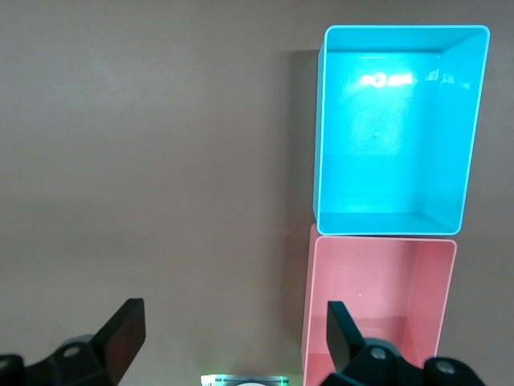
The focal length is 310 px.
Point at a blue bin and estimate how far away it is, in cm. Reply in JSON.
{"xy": [400, 86], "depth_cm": 56.2}
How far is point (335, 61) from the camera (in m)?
0.553
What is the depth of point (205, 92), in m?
0.564
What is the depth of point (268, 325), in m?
0.670
